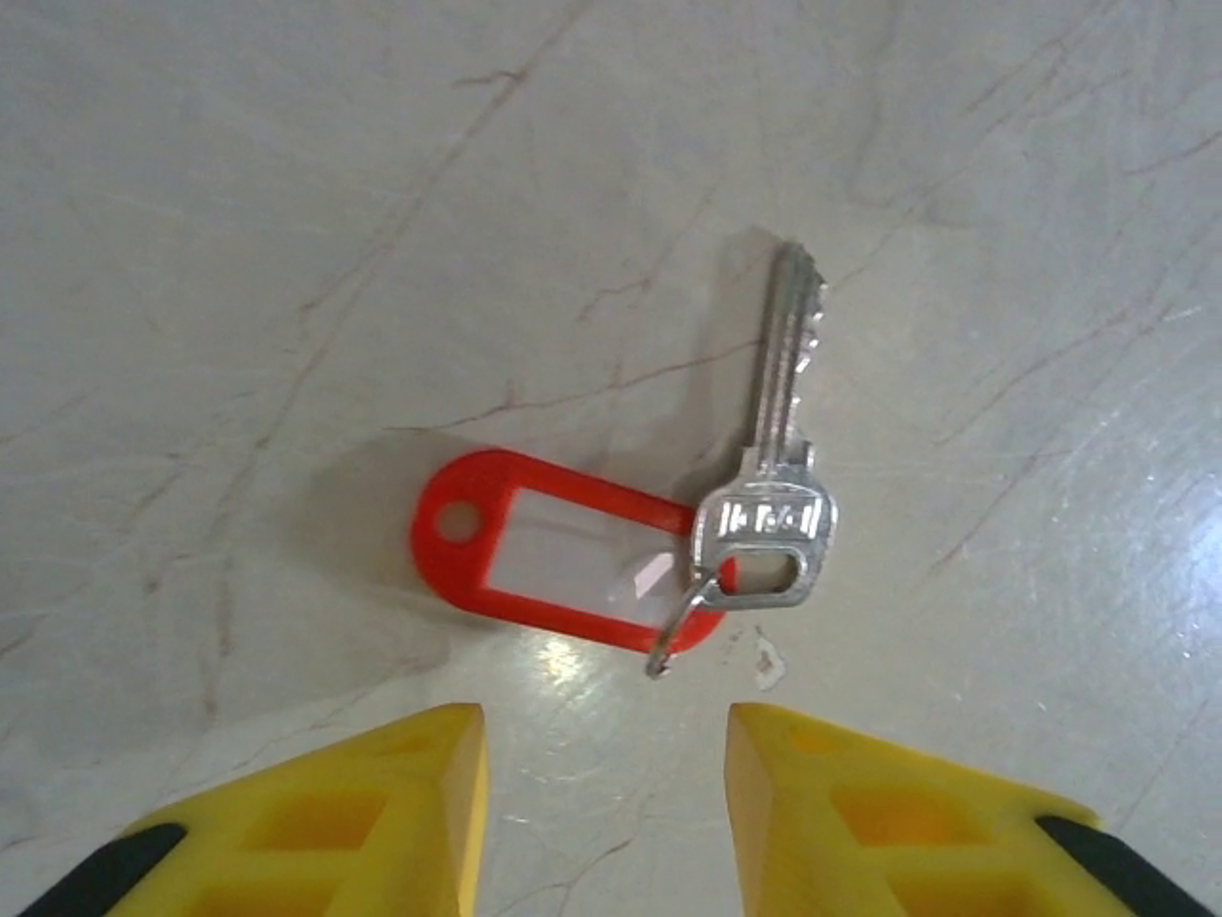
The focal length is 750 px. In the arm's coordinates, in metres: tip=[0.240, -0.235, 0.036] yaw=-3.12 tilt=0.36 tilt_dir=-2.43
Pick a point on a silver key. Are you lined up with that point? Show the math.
Silver key: at (774, 511)
Where the gripper would land: (568, 670)
Offset right in the picture ≈ 0.031 m
Offset up in the picture ≈ 0.022 m
Picture right, in the arm's axes = (cos(yaw), sin(yaw)) = (cos(-3.12), sin(-3.12)) = (-1.000, -0.022)
Picture up, in the arm's axes = (-sin(yaw), cos(yaw)) = (0.022, -1.000)
Move = offset right × picture right + offset up × picture up = 0.031 × (-1.000, -0.022) + 0.022 × (0.022, -1.000) = (-0.031, -0.023) m
Target = tip + move = (0.240, -0.235) + (-0.031, -0.023) = (0.209, -0.258) m
Length of the move = √((-0.031)² + (-0.023)²) = 0.039 m
Lined up (within 0.02 m)? 0.039 ≥ 0.02, so no
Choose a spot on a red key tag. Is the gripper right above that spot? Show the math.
Red key tag: at (600, 545)
Where the gripper would land: (568, 670)
Offset right in the picture ≈ 0.004 m
Offset up in the picture ≈ 0.020 m
Picture right, in the arm's axes = (cos(yaw), sin(yaw)) = (cos(-3.12), sin(-3.12)) = (-1.000, -0.022)
Picture up, in the arm's axes = (-sin(yaw), cos(yaw)) = (0.022, -1.000)
Move = offset right × picture right + offset up × picture up = 0.004 × (-1.000, -0.022) + 0.020 × (0.022, -1.000) = (-0.004, -0.020) m
Target = tip + move = (0.240, -0.235) + (-0.004, -0.020) = (0.236, -0.255) m
Length of the move = √((-0.004)² + (-0.020)²) = 0.02040 m
Lined up (within 0.02 m)? 0.02040 ≥ 0.02, so no
